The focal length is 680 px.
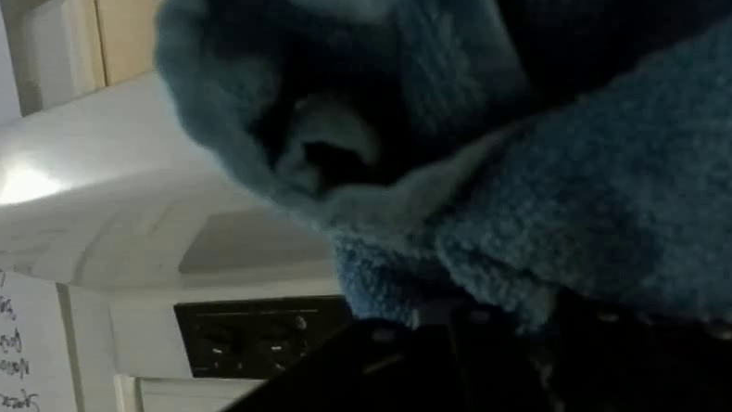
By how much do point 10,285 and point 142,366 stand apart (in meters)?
0.18

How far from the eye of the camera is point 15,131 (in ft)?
0.91

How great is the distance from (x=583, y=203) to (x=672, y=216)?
0.046 feet

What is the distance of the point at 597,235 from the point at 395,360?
40 mm

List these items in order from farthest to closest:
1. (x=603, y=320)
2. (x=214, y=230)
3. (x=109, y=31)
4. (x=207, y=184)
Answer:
(x=109, y=31) > (x=214, y=230) > (x=207, y=184) > (x=603, y=320)

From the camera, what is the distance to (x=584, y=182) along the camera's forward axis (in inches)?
4.42

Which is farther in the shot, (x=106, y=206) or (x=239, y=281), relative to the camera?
(x=239, y=281)

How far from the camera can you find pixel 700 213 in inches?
4.10

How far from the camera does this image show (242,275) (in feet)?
1.35

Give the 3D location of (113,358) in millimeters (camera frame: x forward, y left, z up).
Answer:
(520, 190, -115)

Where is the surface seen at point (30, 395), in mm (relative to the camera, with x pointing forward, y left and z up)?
(596, 289, -163)

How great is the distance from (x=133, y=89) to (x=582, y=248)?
0.17 meters

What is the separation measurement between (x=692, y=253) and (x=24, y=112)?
566 mm

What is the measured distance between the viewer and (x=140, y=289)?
472mm

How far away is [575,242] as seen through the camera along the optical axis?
0.12m

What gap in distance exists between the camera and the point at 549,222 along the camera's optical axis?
0.382 ft

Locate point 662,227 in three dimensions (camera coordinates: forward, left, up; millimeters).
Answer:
(109, -48, -4)

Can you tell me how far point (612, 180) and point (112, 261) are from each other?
325mm

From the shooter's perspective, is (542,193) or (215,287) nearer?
(542,193)

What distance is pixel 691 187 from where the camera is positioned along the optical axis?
0.10 m

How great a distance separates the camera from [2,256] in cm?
37.5

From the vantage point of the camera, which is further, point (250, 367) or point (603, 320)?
point (250, 367)

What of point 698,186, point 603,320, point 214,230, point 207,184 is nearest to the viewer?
point 698,186
